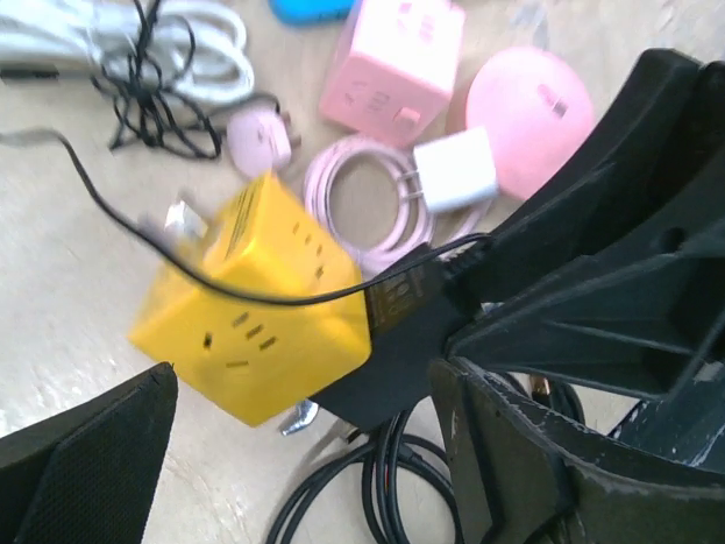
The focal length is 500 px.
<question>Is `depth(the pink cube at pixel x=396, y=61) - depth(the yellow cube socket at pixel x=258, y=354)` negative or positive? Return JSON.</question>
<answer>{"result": "positive"}</answer>
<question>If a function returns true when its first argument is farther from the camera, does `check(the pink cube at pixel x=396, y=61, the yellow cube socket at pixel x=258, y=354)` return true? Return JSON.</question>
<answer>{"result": "yes"}</answer>
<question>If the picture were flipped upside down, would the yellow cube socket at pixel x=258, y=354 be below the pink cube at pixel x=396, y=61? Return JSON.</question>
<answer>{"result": "no"}</answer>
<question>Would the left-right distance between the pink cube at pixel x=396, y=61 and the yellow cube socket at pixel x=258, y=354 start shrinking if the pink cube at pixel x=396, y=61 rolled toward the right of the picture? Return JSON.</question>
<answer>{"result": "no"}</answer>
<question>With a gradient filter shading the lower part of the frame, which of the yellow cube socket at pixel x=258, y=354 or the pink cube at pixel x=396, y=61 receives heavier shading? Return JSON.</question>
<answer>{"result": "the yellow cube socket"}</answer>
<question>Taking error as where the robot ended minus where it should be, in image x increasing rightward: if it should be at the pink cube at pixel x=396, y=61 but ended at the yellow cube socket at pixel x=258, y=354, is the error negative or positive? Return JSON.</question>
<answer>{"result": "negative"}</answer>
